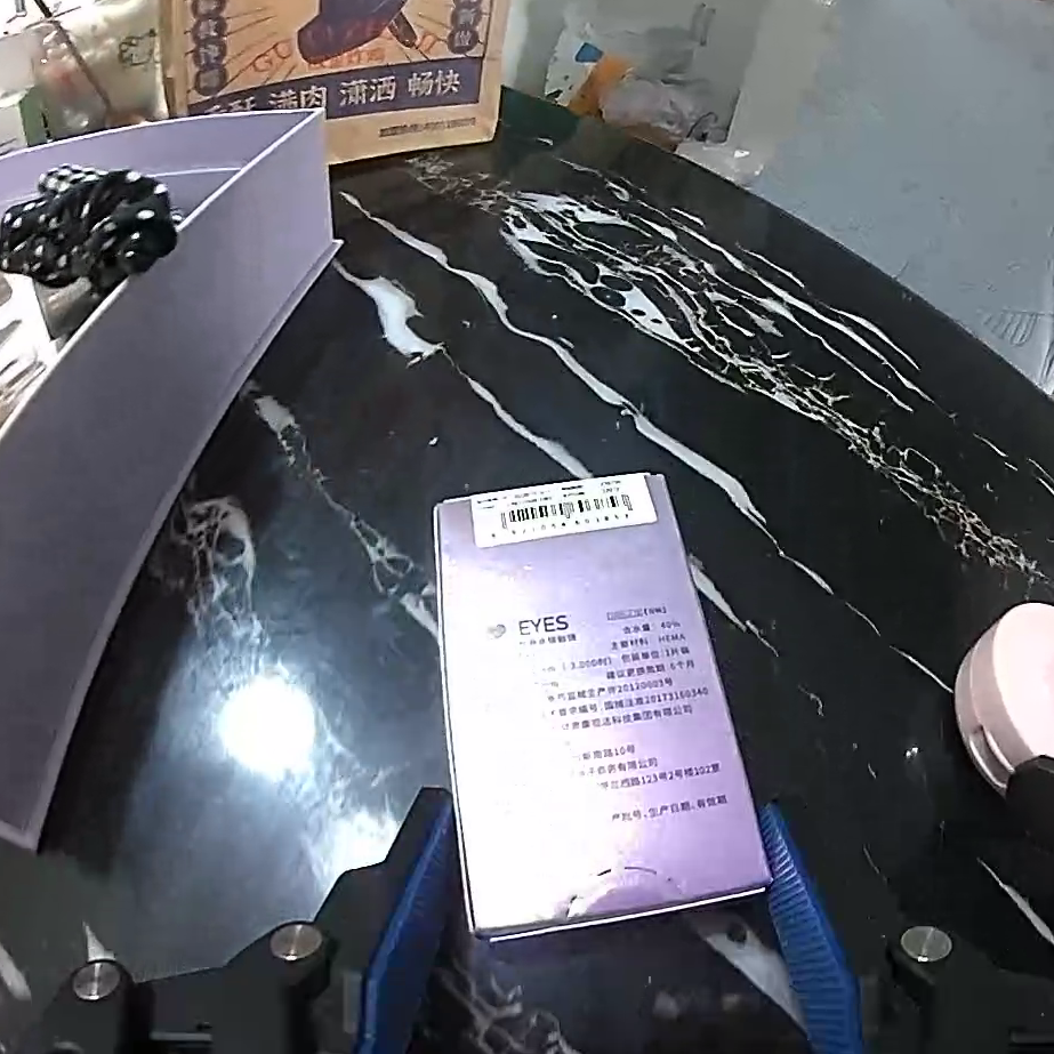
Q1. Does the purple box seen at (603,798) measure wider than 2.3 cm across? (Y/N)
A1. Y

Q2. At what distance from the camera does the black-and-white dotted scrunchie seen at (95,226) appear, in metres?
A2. 0.105 m

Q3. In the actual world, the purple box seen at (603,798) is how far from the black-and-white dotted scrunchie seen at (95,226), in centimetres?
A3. 16.2 cm

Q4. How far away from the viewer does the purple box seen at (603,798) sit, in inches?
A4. 4.5 in

